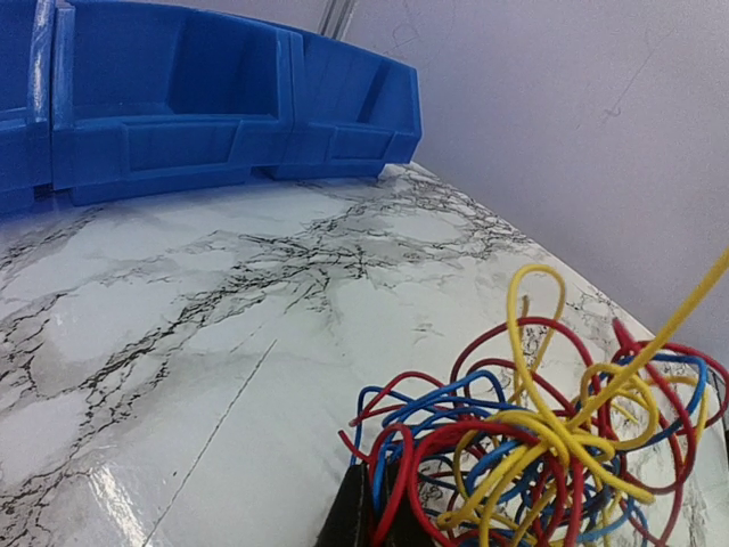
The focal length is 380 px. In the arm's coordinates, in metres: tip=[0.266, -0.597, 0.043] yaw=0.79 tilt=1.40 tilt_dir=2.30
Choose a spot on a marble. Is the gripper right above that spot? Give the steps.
Marble: at (194, 339)
Where the gripper would land: (340, 516)
Offset right in the picture ~ -0.067 m
Offset up in the picture ~ 0.060 m
Picture right, in the arm's axes = (cos(yaw), sin(yaw)) = (cos(0.79), sin(0.79)) = (0.704, 0.710)
Picture up, in the arm's axes = (-sin(yaw), cos(yaw)) = (-0.710, 0.704)
Move = offset right * picture right + offset up * picture up = -0.067 * (0.704, 0.710) + 0.060 * (-0.710, 0.704) = (-0.090, -0.005) m
Goal = tip + move = (0.266, -0.597) + (-0.090, -0.005) = (0.176, -0.602) m
Distance to move = sqrt((-0.090)**2 + (-0.005)**2) = 0.090 m
Lined up (within 0.02 m)? 0.090 >= 0.02, so no
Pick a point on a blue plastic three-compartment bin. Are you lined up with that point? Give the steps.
Blue plastic three-compartment bin: at (175, 97)
Where the gripper would land: (340, 516)
Offset right in the picture ~ -0.213 m
Offset up in the picture ~ 0.334 m
Picture right, in the arm's axes = (cos(yaw), sin(yaw)) = (cos(0.79), sin(0.79)) = (0.704, 0.710)
Picture up, in the arm's axes = (-sin(yaw), cos(yaw)) = (-0.710, 0.704)
Move = offset right * picture right + offset up * picture up = -0.213 * (0.704, 0.710) + 0.334 * (-0.710, 0.704) = (-0.387, 0.084) m
Goal = tip + move = (0.266, -0.597) + (-0.387, 0.084) = (-0.121, -0.513) m
Distance to move = sqrt((-0.387)**2 + 0.084**2) = 0.396 m
Lined up (within 0.02 m)? 0.396 >= 0.02, so no
